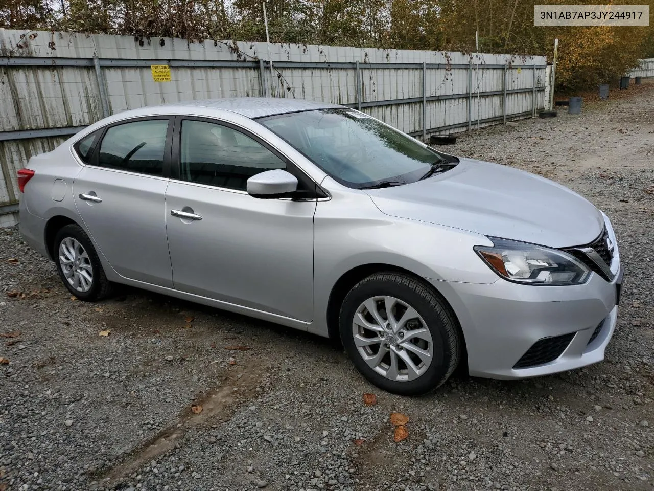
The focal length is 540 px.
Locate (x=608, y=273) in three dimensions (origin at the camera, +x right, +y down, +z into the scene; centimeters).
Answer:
(151, 15, 290)

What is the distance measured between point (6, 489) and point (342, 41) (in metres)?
17.9

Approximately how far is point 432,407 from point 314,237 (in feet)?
3.83

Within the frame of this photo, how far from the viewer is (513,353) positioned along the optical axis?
8.93ft

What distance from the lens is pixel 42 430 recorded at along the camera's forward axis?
2926mm

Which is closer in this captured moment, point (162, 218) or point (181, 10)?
point (162, 218)

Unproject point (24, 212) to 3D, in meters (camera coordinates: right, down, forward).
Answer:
(-2.67, -0.29, 4.75)

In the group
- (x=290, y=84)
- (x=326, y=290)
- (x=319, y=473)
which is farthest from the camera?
(x=290, y=84)

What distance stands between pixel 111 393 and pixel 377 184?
2.06 meters

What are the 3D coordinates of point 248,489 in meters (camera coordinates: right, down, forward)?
(-0.36, 1.11, 2.46)

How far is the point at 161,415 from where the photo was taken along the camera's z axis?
10.0 feet

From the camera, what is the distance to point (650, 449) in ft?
8.54

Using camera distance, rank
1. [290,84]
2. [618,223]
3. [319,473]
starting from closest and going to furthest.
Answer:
[319,473]
[618,223]
[290,84]

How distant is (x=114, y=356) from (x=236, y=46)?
6.69m

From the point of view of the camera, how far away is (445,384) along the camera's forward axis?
3.21m

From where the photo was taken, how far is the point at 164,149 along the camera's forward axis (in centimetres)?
390

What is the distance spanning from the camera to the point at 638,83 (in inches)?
1531

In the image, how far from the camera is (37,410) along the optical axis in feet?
10.2

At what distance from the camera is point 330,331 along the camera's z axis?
3330 mm

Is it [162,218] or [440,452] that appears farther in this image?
[162,218]

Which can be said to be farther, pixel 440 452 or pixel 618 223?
pixel 618 223

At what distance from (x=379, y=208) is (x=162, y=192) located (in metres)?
1.66

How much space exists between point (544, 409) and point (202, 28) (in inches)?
309
